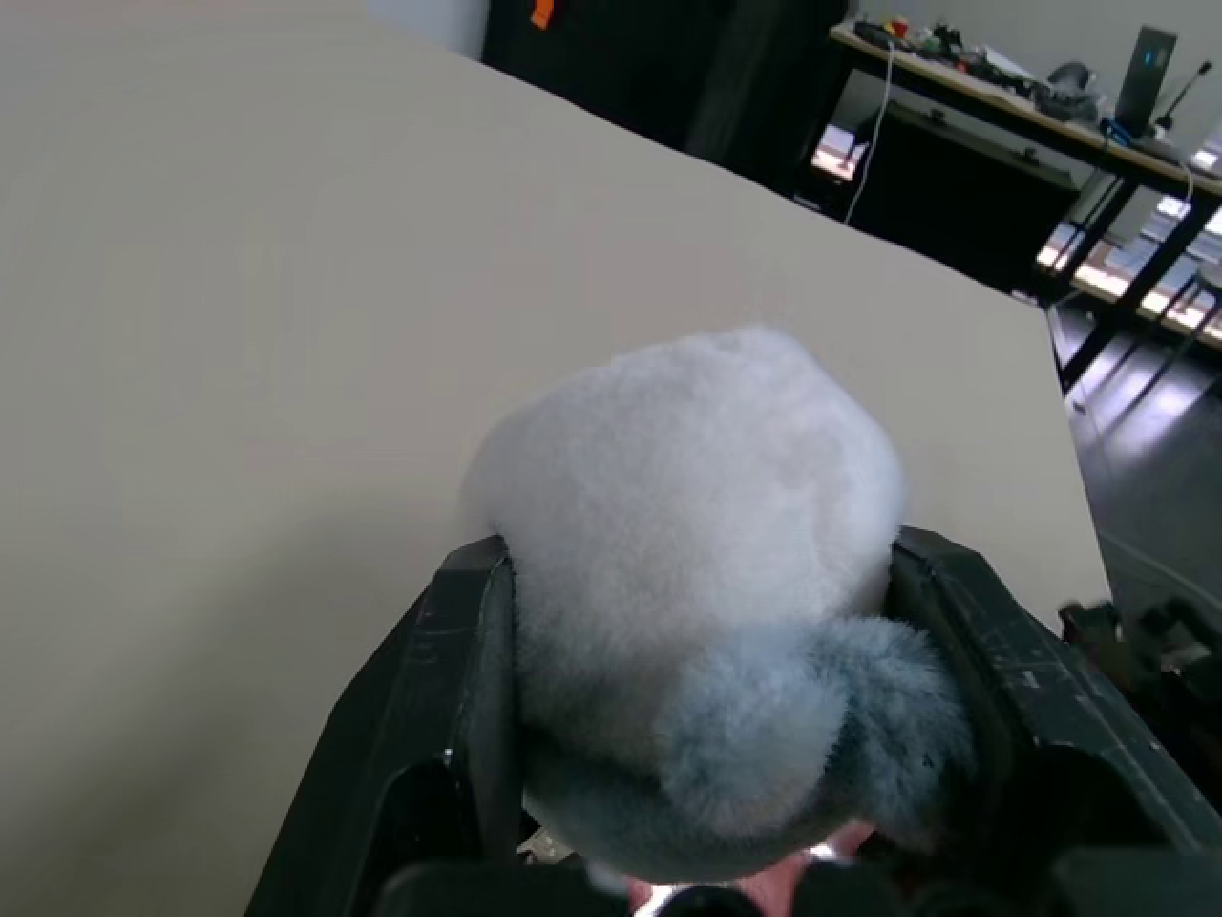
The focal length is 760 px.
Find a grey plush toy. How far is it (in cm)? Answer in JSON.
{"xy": [694, 501], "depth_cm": 8.2}
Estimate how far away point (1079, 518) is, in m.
0.346
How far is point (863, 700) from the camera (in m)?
0.069
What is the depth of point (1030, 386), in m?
0.441
